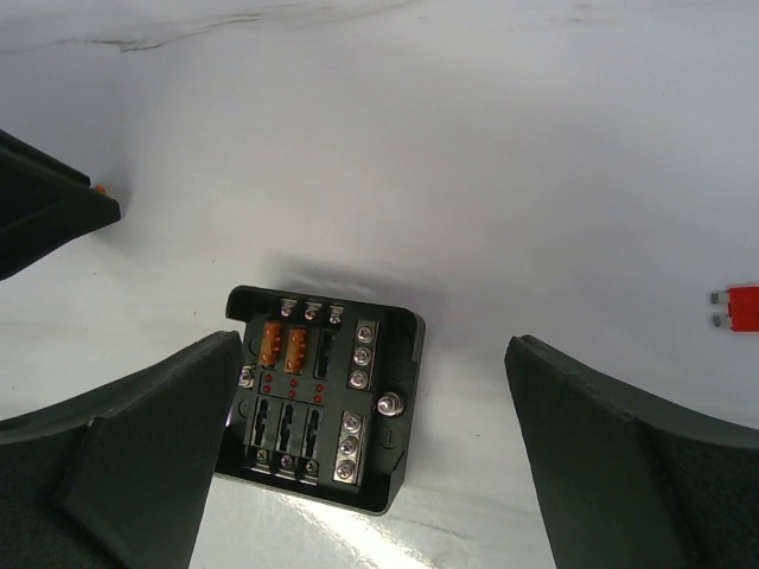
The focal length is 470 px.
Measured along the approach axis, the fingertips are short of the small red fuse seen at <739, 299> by 3.9 centimeters.
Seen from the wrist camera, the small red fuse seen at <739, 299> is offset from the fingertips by 15.5 centimeters right.
